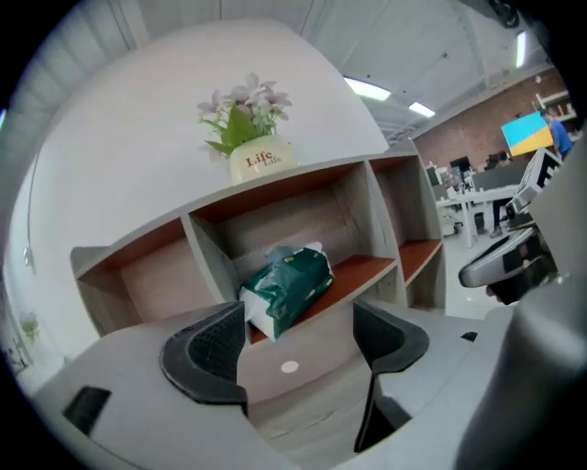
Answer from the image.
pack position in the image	column 286, row 289
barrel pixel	Not found
